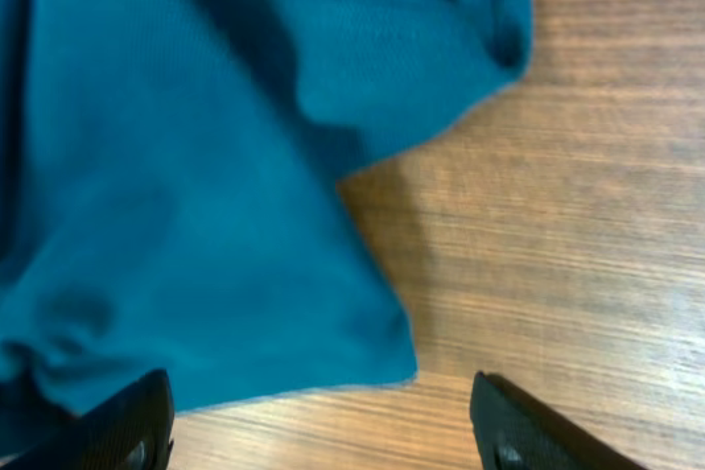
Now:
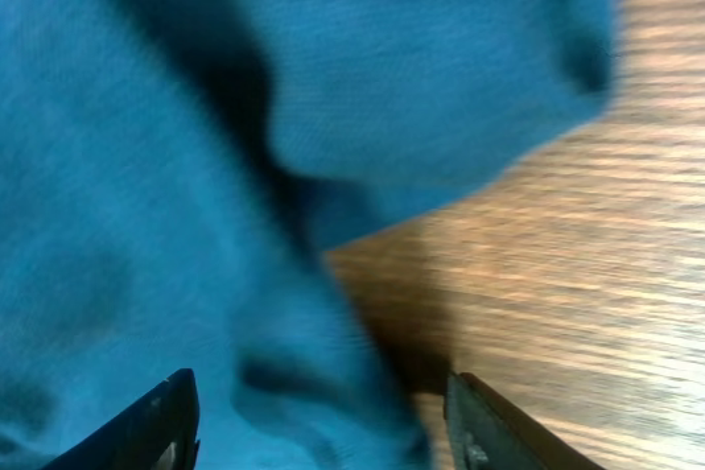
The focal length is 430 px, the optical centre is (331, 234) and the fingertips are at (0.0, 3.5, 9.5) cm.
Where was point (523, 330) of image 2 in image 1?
[472, 238]
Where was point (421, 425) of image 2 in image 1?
[400, 305]
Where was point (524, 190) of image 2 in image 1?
[471, 135]
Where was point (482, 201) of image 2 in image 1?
[442, 143]
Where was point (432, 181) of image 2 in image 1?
[409, 125]
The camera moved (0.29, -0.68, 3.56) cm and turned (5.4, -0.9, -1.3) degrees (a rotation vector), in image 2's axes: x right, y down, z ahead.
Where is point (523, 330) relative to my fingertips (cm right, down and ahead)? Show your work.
In image 1: (472, 238)
Lens distortion: small
Corrected for the turn = (472, 238) rotated by (-5.4, 0.9, 1.3) degrees = (480, 282)
Parallax in y = 282 − 330 = -48 px
Pixels from centre = 282 − 234 = 48 px
Depth = (focal length × move down − pixels from centre × move ahead) ÷ parallax = (430 × (-0.68) − 48 × 3.56) ÷ (-48) = (-292.4 − 170.88) ÷ (-48) = -463.28 ÷ (-48) = 9.7 cm
Right of the camera = (x − centre x) × depth ÷ focal length = (523 − 331) × 9.7 ÷ 430 = 4.3 cm
Down from the camera = (y − centre y) × depth ÷ focal length = (330 − 234) × 9.7 ÷ 430 = 2.2 cm
From the fingertips = (right, down, depth) − fingertips = (4.3, 2.2, 9.7) − (0.0, 3.5, 9.5) = (4.3, -1.3, 0.2) cm
Between the fingers? maybe
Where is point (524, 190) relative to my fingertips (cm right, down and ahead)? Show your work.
In image 1: (471, 135)
Lens distortion: small
Corrected for the turn = (471, 135) rotated by (-5.4, 0.9, 1.3) degrees = (478, 180)
Parallax in x = 478 − 524 = -46 px
Pixels from centre = 478 − 331 = 147 px
Depth = (focal length × move right − pixels from centre × move ahead) ÷ parallax = (430 × 0.29 − 147 × 3.56) ÷ (-46) = (124.7 − 523.32) ÷ (-46) = -398.62 ÷ (-46) = 8.7 cm
Right of the camera = (x − centre x) × depth ÷ focal length = (524 − 331) × 8.7 ÷ 430 = 3.9 cm
Down from the camera = (y − centre y) × depth ÷ focal length = (190 − 234) × 8.7 ÷ 430 = -0.9 cm
From the fingertips = (right, down, depth) − fingertips = (3.9, -0.9, 8.7) − (0.0, 3.5, 9.5) = (3.9, -4.4, -0.8) cm
Between the fingers? no
